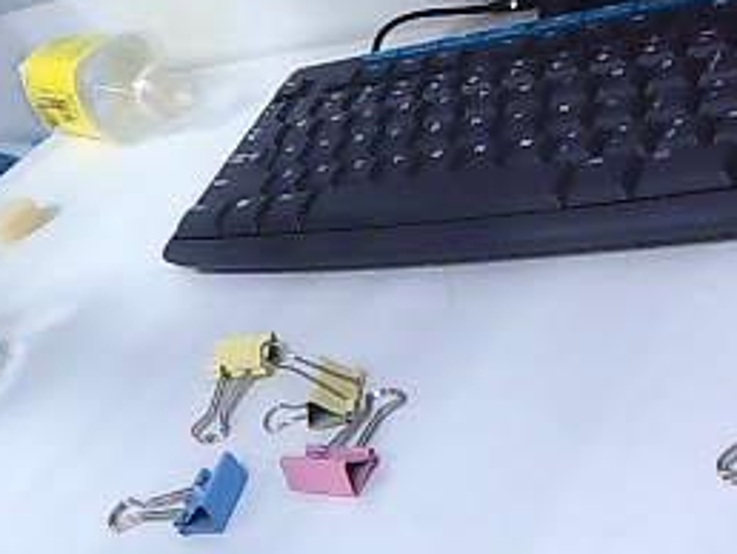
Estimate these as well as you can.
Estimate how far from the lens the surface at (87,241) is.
roughly 653 mm
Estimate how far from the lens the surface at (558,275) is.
roughly 455 mm
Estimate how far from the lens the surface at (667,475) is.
roughly 353 mm
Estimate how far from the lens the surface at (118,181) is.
roughly 711 mm
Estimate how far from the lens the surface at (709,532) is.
roughly 331 mm
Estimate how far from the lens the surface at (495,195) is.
roughly 477 mm
